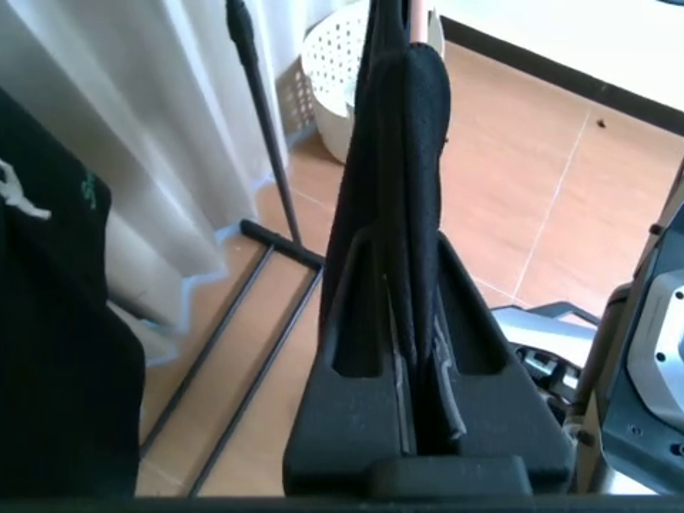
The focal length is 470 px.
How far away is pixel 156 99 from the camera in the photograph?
0.83 meters

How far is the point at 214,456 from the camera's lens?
45.81 inches

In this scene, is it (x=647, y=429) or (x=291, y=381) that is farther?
(x=291, y=381)

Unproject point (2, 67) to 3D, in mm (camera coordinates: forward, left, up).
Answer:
(542, 389, 217)

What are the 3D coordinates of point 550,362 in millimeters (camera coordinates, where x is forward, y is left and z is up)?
(1072, -499, -253)

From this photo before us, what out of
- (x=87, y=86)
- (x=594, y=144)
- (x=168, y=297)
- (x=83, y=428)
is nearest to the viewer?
(x=83, y=428)

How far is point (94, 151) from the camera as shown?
0.73 meters

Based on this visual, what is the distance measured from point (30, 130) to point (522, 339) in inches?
37.62

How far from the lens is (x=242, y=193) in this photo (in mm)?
1279

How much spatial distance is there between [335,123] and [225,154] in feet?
1.17

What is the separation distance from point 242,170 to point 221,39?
419 millimetres

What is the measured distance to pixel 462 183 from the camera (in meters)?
1.49

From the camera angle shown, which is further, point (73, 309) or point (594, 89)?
point (594, 89)

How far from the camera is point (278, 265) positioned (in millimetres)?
1375

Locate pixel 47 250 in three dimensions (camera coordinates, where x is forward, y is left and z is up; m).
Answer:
(0.479, 0.298, 0.007)

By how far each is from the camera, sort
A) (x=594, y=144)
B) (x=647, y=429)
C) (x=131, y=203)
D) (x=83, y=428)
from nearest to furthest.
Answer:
(x=647, y=429), (x=83, y=428), (x=131, y=203), (x=594, y=144)

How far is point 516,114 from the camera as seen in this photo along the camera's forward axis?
159.2 cm

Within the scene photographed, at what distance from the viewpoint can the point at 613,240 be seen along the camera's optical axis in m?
1.39

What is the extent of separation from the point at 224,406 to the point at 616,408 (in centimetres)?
104.2

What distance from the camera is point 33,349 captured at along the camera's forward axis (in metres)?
0.42

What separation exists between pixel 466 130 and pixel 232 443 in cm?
122.5

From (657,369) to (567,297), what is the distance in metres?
1.03

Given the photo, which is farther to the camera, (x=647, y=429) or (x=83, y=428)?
(x=83, y=428)
